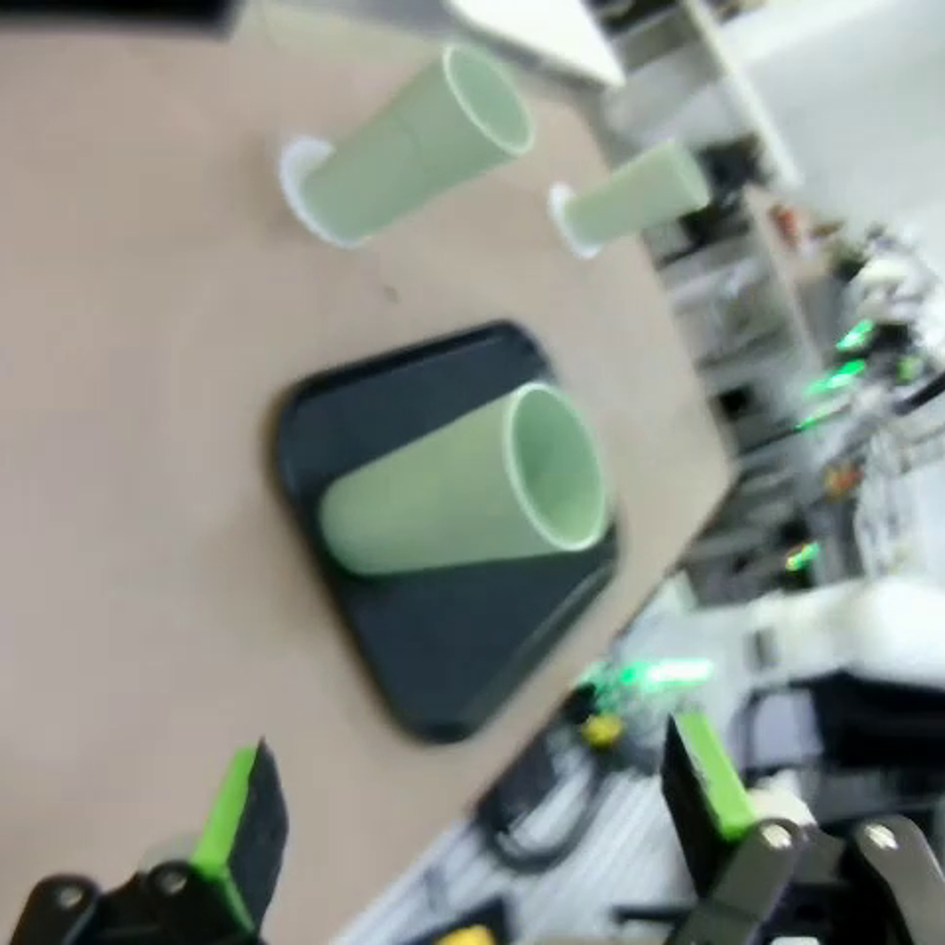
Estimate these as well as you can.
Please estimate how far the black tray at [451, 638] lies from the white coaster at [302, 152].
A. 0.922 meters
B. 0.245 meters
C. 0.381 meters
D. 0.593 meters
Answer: C. 0.381 meters
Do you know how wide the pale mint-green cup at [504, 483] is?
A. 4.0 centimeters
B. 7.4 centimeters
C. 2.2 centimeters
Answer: B. 7.4 centimeters
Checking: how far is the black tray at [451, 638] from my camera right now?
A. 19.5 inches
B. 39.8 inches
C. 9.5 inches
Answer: A. 19.5 inches
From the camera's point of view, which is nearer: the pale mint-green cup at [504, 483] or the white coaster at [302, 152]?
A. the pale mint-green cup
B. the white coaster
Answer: A. the pale mint-green cup
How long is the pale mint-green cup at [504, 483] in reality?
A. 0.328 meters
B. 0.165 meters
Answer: B. 0.165 meters
